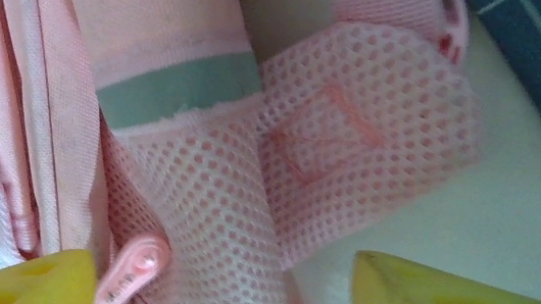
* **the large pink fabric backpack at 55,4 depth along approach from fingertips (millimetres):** 34
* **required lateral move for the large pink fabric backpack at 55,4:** left
